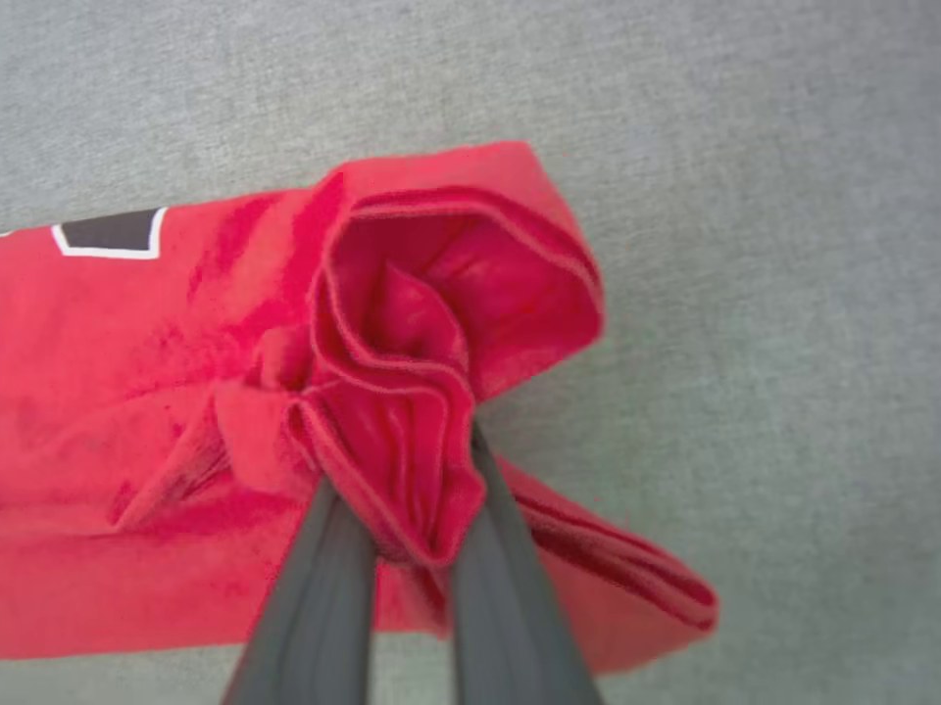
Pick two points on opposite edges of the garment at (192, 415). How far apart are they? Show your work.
True size ~ 13.6 cm
Edges: (168, 207), (219, 643)
Apparent size = sqrt((219 - 168)**2 + (643 - 207)**2) = 439 px
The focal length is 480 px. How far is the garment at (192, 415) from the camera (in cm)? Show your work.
Depth = focal length * true size / apparent size = 480 * 13.6 / 439 = 14.9 cm
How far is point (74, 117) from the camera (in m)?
0.16
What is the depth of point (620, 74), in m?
0.13
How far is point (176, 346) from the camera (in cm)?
14.2
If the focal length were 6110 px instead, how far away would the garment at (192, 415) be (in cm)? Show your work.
Depth = focal length * true size / apparent size = 6110 * 13.6 / 439 = 189.3 cm
